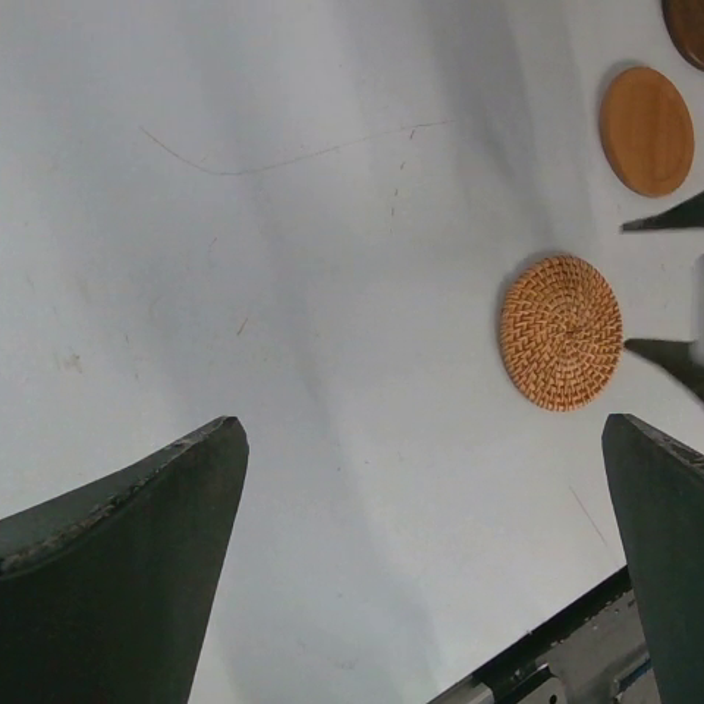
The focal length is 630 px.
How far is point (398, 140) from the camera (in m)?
0.35
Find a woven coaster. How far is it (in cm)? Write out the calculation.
Position in the image: (559, 308)
Endpoints: (561, 255), (561, 411)
Apparent size = 411 - 255 = 156 px
Real size ~ 9.8 cm
Depth = focal length * real size / apparent size = 630 * 9.8 / 156 = 39.6 cm
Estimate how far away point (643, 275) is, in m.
0.44
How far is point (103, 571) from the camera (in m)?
0.08
